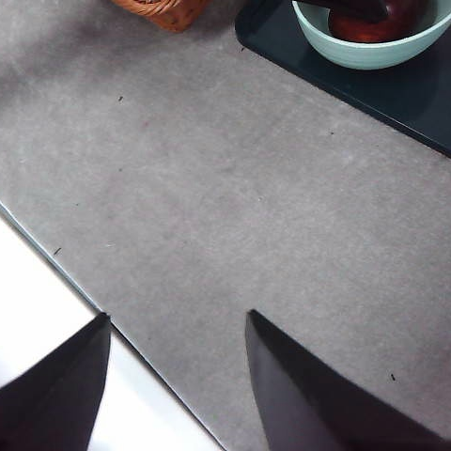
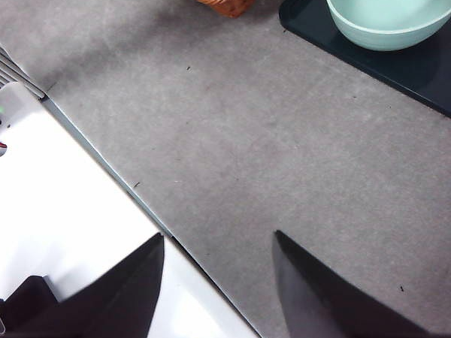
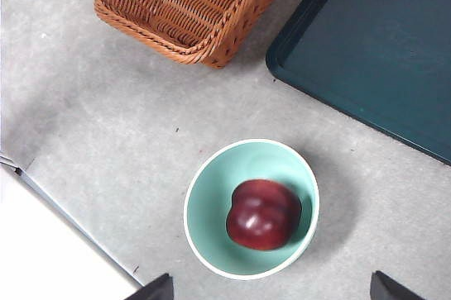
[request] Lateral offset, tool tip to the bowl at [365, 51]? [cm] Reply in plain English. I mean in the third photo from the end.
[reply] About 12.8 cm right.
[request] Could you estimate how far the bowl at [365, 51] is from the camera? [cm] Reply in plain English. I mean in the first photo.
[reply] The depth is 28.9 cm.
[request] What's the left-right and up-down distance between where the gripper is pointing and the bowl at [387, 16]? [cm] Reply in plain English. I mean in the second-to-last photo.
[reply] Translate 18.1 cm right and 8.5 cm up.
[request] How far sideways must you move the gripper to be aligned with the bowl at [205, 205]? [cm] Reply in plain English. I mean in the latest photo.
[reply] Approximately 6.2 cm left.
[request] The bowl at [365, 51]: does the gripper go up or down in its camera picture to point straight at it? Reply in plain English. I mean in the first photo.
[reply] Up, in the camera frame.
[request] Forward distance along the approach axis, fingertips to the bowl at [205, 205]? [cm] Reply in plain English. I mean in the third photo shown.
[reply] 21.9 cm or so.
